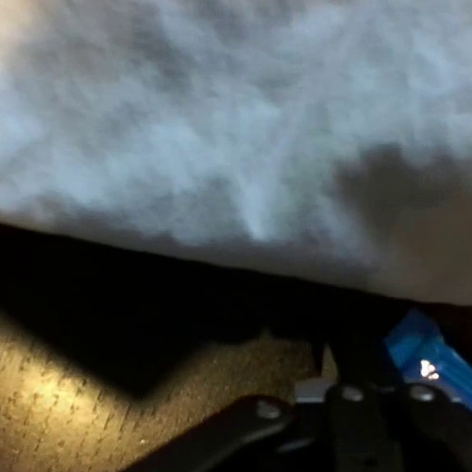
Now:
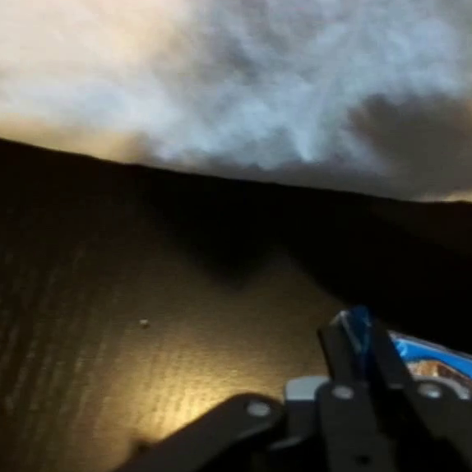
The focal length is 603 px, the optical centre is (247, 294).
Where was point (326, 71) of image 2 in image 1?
[305, 89]
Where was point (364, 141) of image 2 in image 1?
[355, 214]
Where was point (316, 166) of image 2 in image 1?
[271, 248]
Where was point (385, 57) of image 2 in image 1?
[407, 82]
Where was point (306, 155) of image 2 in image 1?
[257, 229]
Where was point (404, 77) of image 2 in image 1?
[436, 122]
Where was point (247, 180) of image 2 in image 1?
[150, 247]
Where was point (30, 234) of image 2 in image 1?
out of view
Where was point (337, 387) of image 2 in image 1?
on the gripper
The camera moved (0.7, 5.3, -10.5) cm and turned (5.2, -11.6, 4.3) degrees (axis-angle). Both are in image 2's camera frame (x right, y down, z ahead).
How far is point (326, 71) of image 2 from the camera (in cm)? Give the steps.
In image 1: (305, 89)
Lens distortion: small
With the camera's turn undone = (305, 89) rotated by (-5.2, 11.6, -4.3) degrees = (415, 134)
Shift in x = 415 − 326 = 89 px
Pixels from centre = 415 − 247 = 168 px
Depth = (focal length × move right − pixels from centre × move ahead) ÷ shift = (603 × 0.7 − 168 × (-10.5)) ÷ 89 = (422.1 − (-1764)) ÷ 89 = 2186.1 ÷ 89 = 24.6 cm
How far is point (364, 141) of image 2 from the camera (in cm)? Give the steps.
In image 1: (355, 214)
Lens distortion: small
With the camera's turn undone = (355, 214) rotated by (-5.2, 11.6, -4.3) degrees = (481, 253)
Shift in x = 481 − 364 = 117 px
Pixels from centre = 481 − 247 = 234 px
Depth = (focal length × move right − pixels from centre × move ahead) ÷ shift = (603 × 0.7 − 234 × (-10.5)) ÷ 117 = (422.1 − (-2457)) ÷ 117 = 2879.1 ÷ 117 = 24.6 cm
